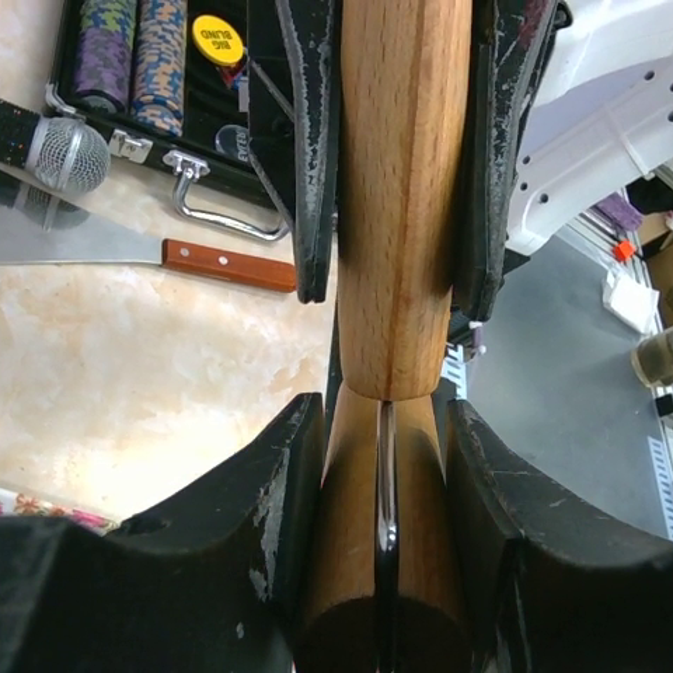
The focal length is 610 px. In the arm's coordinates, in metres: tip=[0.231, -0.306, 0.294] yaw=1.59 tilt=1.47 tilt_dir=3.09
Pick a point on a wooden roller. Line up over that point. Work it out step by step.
Wooden roller: at (407, 35)
Where the gripper would land: (381, 415)
Error right in the picture ≈ -0.039 m (measured parallel to the ground, though from here the point appears right of the landing spot)
Error up in the picture ≈ 0.039 m
Picture right, in the arm's axes = (cos(yaw), sin(yaw)) = (cos(1.59), sin(1.59)) = (-0.019, 1.000)
Picture up, in the arm's axes = (-sin(yaw), cos(yaw)) = (-1.000, -0.019)
Move = error right × picture right + error up × picture up = -0.039 × (-0.019, 1.000) + 0.039 × (-1.000, -0.019) = (-0.038, -0.040) m
Target = tip + move = (0.231, -0.306) + (-0.038, -0.040) = (0.193, -0.346) m
Length of the move = √((-0.038)² + (-0.040)²) = 0.055 m
Lined up already (within 0.02 m)? 0.055 ≥ 0.02, so no
